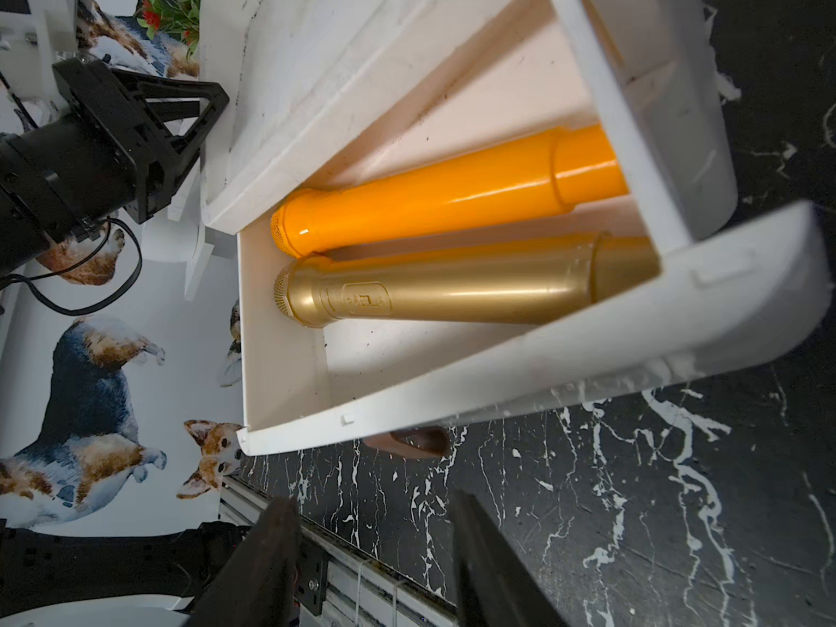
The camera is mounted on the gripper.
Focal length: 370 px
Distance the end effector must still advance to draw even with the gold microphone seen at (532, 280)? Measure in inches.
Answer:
2.5 in.
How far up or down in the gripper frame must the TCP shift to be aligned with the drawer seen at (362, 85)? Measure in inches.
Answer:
Up by 3.7 in.
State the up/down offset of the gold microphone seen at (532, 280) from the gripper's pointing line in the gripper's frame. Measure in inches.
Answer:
Up by 1.4 in.
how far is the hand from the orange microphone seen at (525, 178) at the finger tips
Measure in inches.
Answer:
4.8 in.
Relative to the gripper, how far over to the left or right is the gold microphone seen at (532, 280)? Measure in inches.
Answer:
Right by 2.1 in.
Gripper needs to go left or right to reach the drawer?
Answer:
Left.
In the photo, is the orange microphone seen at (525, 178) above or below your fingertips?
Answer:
Above.
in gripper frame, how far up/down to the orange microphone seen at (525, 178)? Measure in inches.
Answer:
Up by 2.6 in.
